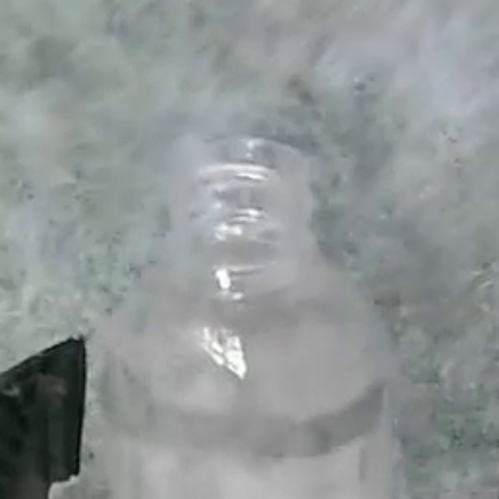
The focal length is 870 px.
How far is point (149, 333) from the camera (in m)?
0.138
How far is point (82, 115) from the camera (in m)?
0.130
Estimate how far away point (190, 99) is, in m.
0.129
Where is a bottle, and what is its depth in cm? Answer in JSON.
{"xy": [244, 362], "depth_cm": 13.5}
